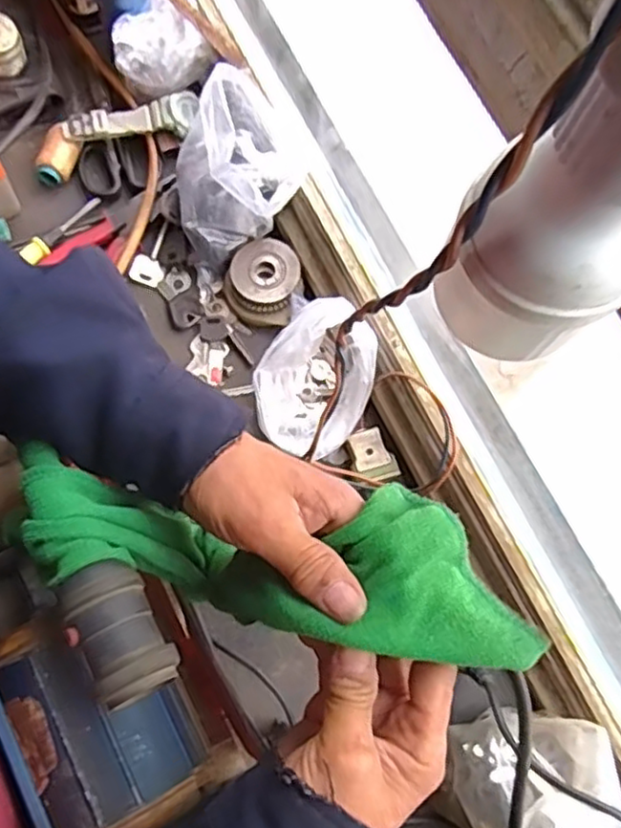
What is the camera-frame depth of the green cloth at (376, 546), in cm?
35.6
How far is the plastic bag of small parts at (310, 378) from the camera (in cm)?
53.5
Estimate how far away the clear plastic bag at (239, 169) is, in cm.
52.5
